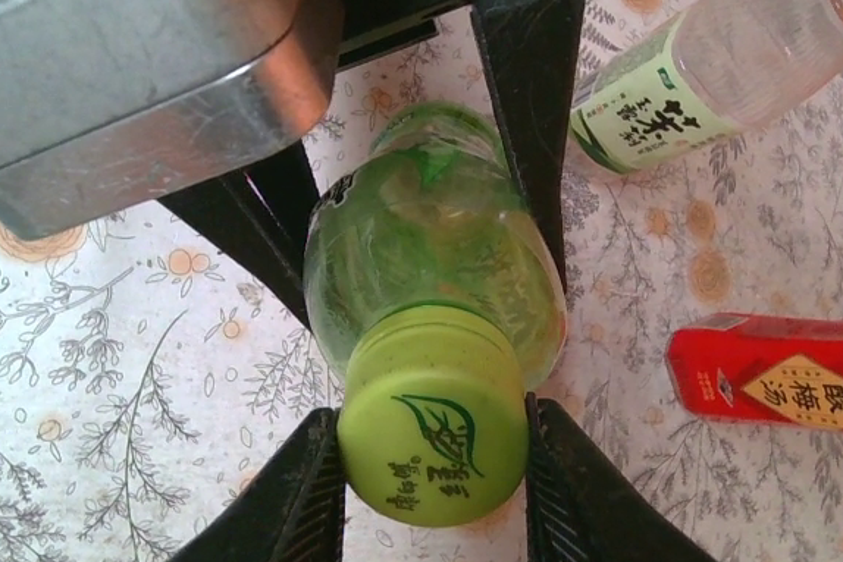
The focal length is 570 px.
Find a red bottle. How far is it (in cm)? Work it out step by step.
Location: (783, 374)
Endpoints: (774, 420), (781, 319)
Size in pixels = √((781 - 774)² + (420 - 319)²) = 101 px
Real size ≈ 5.6 cm
Depth = focal length × real size / size in pixels = 570 × 5.6 / 101 = 31.6 cm
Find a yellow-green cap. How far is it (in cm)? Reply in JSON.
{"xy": [431, 448], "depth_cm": 8.2}
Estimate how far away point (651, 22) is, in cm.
41.5
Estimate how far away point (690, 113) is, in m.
0.27
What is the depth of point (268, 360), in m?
0.29
